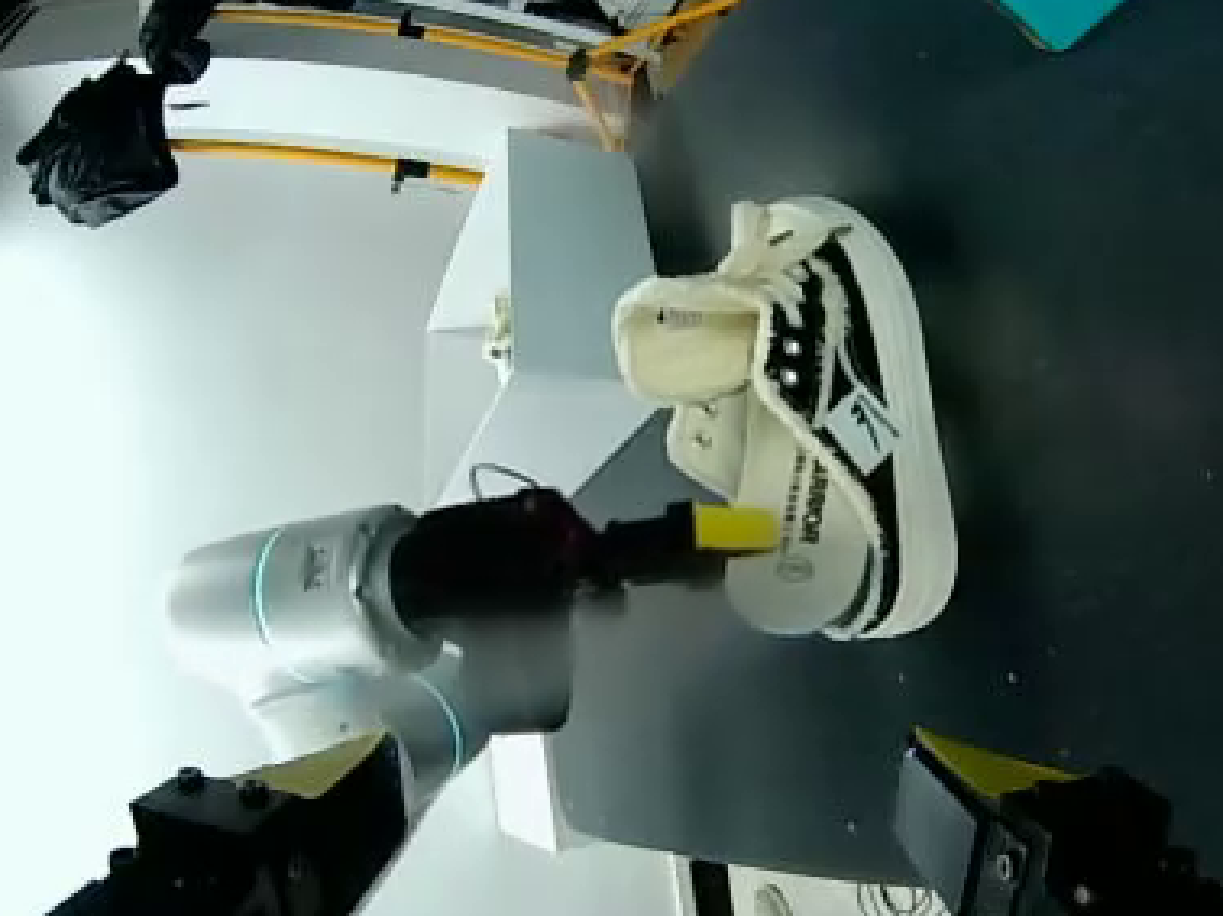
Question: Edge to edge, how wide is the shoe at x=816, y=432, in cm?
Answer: Approximately 13.3 cm.

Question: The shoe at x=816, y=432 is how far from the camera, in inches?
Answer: Approximately 11.7 in.

